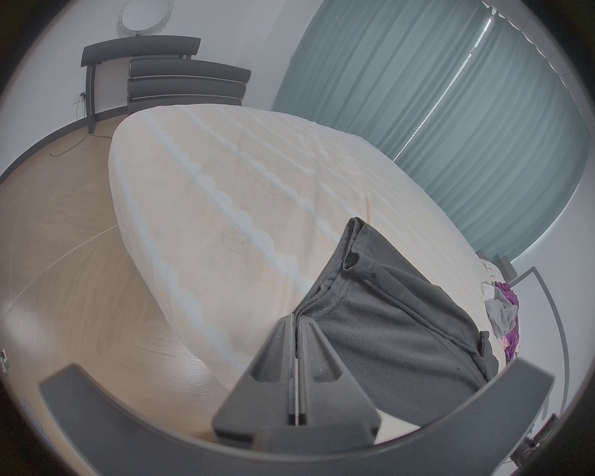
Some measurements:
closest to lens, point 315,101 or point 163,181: Point 163,181.
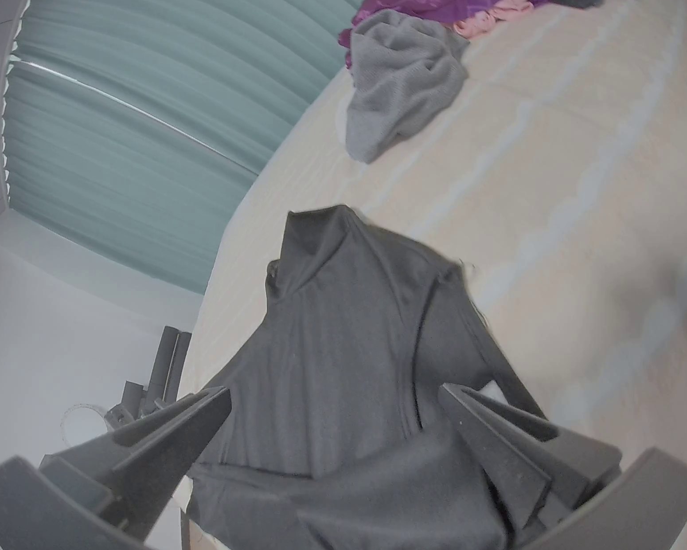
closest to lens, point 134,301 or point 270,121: Point 270,121.
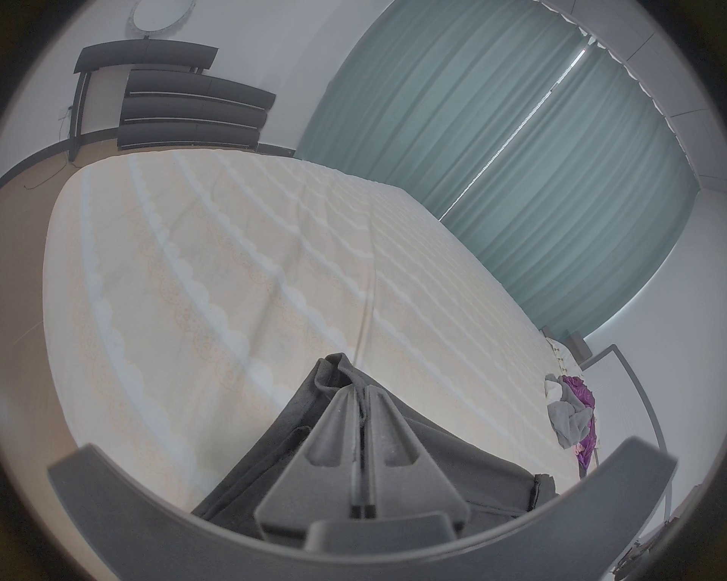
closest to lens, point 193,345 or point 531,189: Point 193,345.
